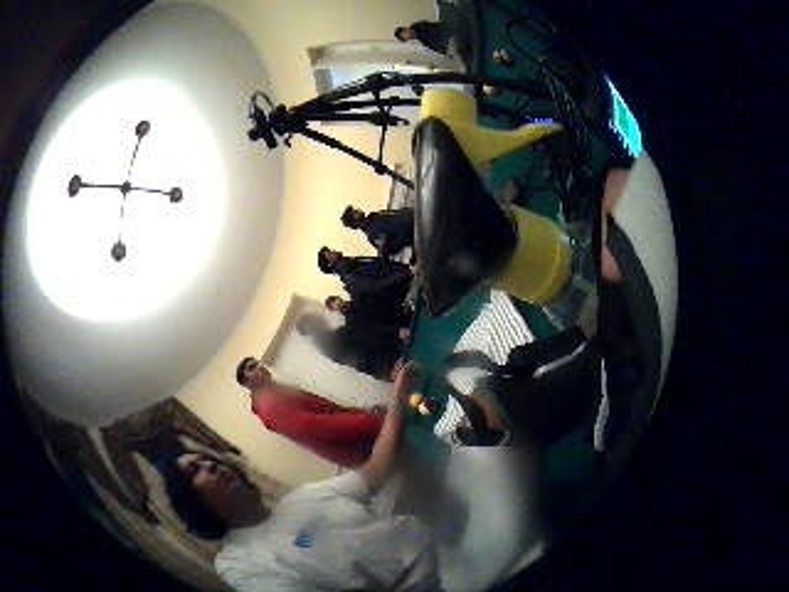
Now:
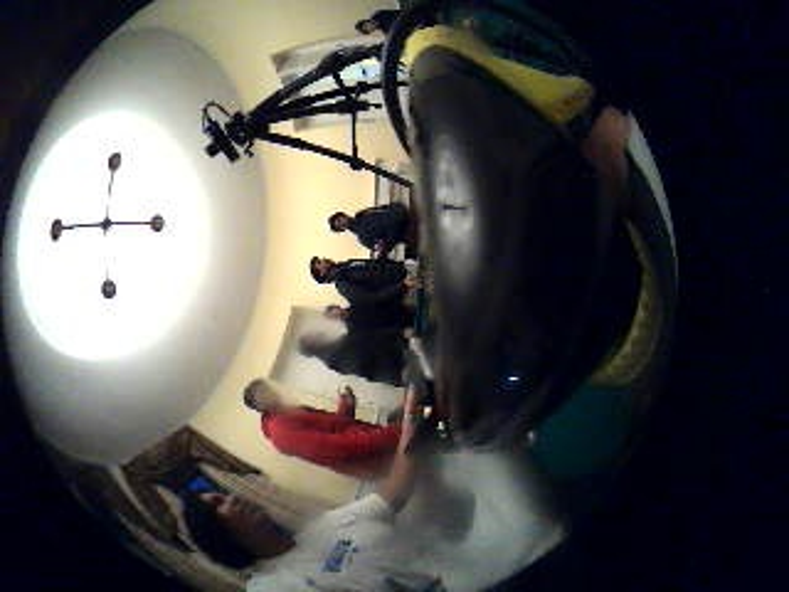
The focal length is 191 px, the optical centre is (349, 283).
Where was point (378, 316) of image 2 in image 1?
[377, 312]
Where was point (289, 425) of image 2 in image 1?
[277, 403]
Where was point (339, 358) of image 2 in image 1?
[334, 347]
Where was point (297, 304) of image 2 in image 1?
[299, 292]
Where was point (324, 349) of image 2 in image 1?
[321, 335]
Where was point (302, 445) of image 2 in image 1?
[287, 424]
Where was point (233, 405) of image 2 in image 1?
[222, 383]
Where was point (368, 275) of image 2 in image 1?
[374, 272]
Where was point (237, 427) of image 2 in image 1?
[223, 406]
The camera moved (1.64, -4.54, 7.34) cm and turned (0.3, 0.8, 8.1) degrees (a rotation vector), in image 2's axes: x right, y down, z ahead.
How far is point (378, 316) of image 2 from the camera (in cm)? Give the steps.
Same point in image 1: (377, 312)
Lens distortion: small
Corrected for the turn = (377, 312) rotated by (-0.3, -0.8, -8.1) degrees = (378, 309)
Parallax in y = 309 - 316 = -7 px, too small to triangulate
Depth ~ 157.3 cm
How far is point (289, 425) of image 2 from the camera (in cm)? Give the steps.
Same point in image 1: (277, 403)
Lens distortion: too large to triangulate
Depth ~ 77.6 cm
